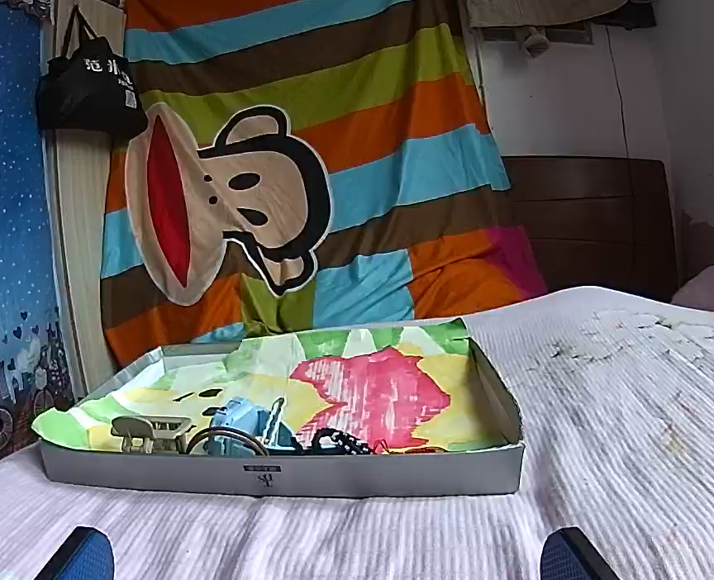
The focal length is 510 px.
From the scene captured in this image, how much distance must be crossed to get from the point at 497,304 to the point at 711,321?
2.767ft

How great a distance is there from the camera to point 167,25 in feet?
5.42

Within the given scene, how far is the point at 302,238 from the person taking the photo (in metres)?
1.58

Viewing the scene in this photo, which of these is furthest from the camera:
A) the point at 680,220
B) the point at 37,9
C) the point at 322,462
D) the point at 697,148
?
the point at 680,220

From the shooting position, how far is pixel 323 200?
1.62m

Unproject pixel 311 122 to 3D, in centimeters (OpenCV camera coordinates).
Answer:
(-14.8, -58.2, 168.6)

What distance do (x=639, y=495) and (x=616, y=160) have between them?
1.69 m

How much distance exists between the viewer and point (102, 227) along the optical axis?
1.46m

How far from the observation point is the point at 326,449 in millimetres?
311

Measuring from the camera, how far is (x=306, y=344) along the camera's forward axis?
1.742 ft

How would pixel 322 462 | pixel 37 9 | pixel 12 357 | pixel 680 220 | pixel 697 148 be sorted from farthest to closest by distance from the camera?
1. pixel 680 220
2. pixel 697 148
3. pixel 37 9
4. pixel 12 357
5. pixel 322 462

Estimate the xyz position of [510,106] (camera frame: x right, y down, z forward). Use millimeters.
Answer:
(553, -680, 1709)

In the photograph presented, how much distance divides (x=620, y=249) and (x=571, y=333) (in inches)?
52.59

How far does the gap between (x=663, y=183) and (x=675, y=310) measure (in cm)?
137.6

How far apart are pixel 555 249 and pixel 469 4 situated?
3.073ft

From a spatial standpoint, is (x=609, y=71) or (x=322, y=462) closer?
(x=322, y=462)

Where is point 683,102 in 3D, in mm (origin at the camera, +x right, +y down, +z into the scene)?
(1139, -717, 1435)

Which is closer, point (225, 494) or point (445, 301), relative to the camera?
point (225, 494)

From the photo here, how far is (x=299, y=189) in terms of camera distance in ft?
5.36

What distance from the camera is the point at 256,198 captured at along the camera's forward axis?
161.1 cm

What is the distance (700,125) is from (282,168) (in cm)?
142.6

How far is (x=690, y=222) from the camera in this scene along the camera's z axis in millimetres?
1507

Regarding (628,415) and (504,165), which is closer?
(628,415)
